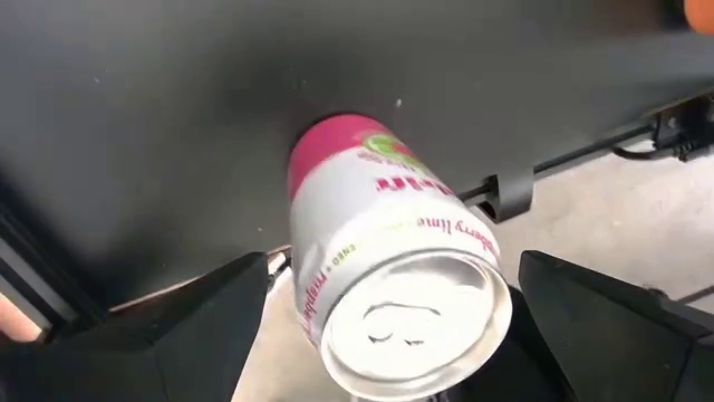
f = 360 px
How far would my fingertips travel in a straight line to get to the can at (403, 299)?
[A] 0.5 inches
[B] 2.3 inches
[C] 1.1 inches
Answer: A
